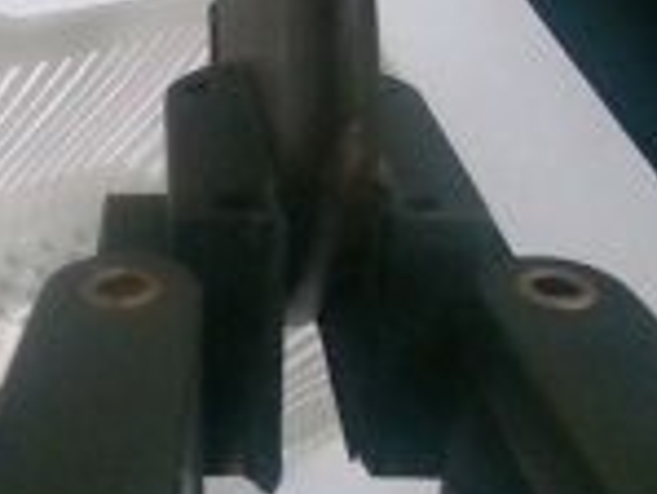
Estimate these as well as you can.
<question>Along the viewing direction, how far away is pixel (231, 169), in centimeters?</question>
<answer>9.5 cm.</answer>
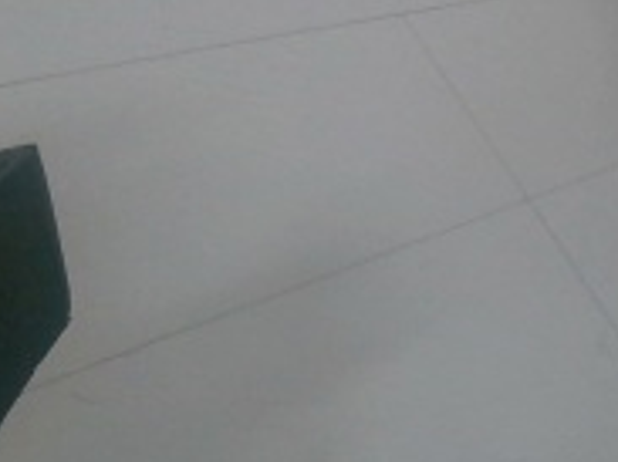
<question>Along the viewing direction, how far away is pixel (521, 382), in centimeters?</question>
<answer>21.9 cm.</answer>
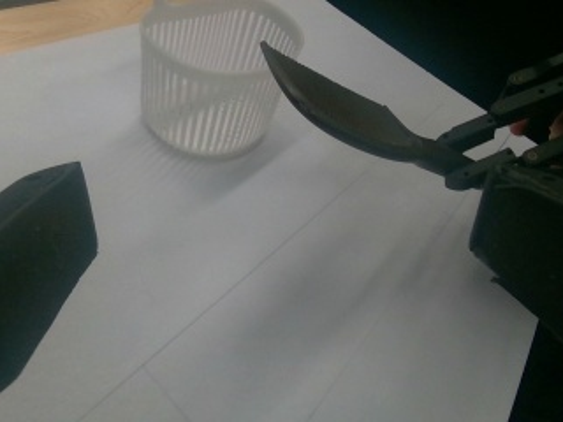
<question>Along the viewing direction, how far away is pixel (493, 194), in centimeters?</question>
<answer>8.2 cm.</answer>
